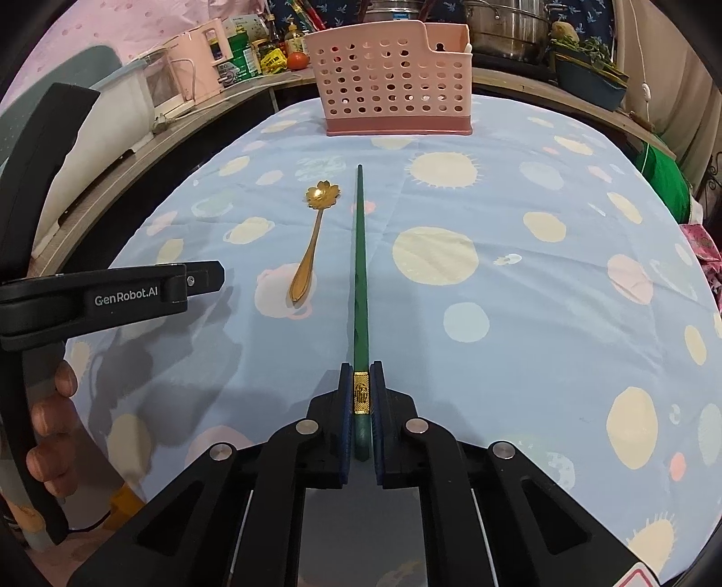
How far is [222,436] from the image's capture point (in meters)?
0.119

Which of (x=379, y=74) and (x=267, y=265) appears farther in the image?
(x=379, y=74)

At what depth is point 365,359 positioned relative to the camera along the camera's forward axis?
0.129 m

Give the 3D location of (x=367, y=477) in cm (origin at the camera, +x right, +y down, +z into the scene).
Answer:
(0.2, 7.4, 10.2)

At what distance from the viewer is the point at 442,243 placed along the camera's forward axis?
0.173m

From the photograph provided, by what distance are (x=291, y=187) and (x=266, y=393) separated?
0.191 meters

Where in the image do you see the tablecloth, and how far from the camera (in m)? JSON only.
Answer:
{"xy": [519, 316], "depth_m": 0.135}

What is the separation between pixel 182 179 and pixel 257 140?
0.295m

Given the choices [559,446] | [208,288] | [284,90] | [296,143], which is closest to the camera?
[559,446]

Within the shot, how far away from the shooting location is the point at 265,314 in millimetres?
160

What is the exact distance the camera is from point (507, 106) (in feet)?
1.174

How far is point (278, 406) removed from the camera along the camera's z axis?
126mm

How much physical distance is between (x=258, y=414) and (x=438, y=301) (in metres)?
0.111

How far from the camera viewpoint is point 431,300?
0.490 ft

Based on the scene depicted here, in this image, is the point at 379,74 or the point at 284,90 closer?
the point at 379,74

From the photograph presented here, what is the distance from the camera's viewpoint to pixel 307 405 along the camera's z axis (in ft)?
0.410

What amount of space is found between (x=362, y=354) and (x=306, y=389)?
3.3 cm

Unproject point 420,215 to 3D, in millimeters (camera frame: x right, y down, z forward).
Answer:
(41, -64, 192)
